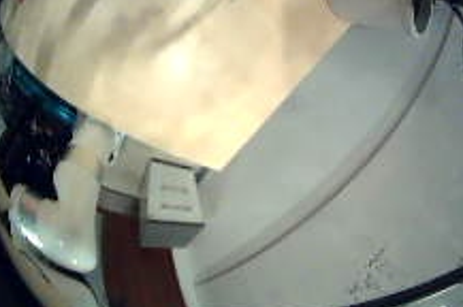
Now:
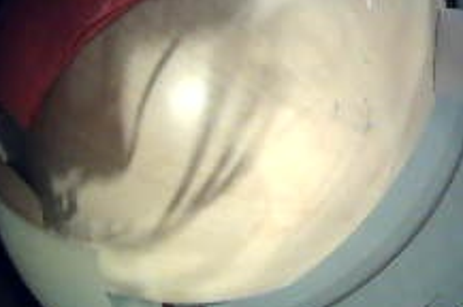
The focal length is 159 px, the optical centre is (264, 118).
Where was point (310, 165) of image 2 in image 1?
[200, 8]
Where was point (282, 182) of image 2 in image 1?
[188, 11]
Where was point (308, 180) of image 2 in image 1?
[200, 16]
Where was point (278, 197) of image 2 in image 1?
[187, 19]
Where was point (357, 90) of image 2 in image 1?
out of view
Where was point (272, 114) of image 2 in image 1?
out of view
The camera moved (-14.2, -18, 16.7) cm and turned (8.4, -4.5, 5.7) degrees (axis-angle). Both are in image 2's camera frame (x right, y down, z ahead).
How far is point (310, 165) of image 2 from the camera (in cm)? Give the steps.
Same point in image 1: (200, 8)
Lens distortion: too large to triangulate
Estimated depth ≈ 10.4 cm
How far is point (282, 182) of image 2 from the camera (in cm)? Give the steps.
Same point in image 1: (188, 11)
Lens distortion: too large to triangulate
Estimated depth ≈ 9.8 cm
